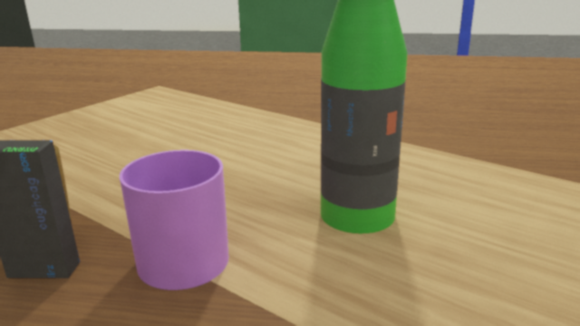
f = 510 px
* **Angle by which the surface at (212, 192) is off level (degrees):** 90
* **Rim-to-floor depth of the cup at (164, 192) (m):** 0.048
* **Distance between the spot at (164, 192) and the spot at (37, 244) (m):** 0.072
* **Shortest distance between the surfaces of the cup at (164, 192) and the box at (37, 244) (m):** 0.028
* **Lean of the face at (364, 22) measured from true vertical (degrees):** 18
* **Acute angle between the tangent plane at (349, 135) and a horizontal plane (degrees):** 90
